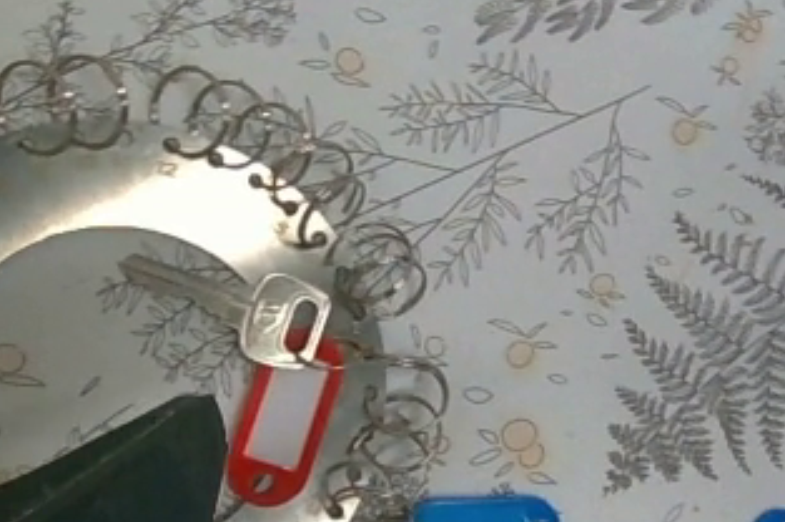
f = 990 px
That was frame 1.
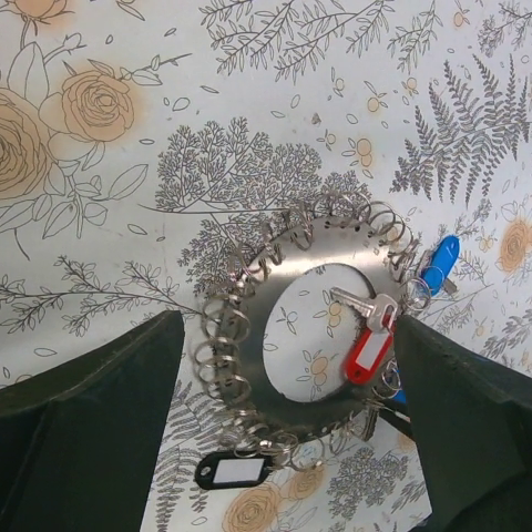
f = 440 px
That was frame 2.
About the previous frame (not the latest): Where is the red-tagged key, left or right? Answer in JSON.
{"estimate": "left"}
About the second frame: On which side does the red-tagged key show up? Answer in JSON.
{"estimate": "right"}
